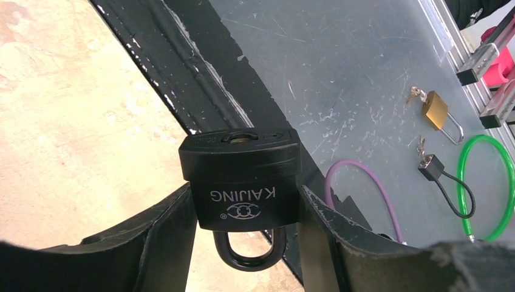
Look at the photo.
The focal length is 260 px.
### What's the depth to the black rectangular padlock at x=240, y=162?
11.5 centimetres.

### What does the black rectangular padlock at x=240, y=162 measure across?
5.2 centimetres.

